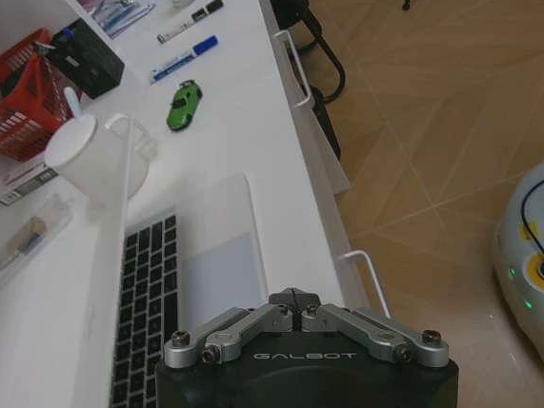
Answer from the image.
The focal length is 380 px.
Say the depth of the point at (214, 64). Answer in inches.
23.2

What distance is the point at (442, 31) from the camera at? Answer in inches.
63.1

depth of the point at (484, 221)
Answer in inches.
43.0

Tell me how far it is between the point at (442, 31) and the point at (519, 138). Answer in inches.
26.5

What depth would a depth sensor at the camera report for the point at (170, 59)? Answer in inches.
26.5

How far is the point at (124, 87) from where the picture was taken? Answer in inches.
27.4

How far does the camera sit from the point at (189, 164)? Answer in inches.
18.9

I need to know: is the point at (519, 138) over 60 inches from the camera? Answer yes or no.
no

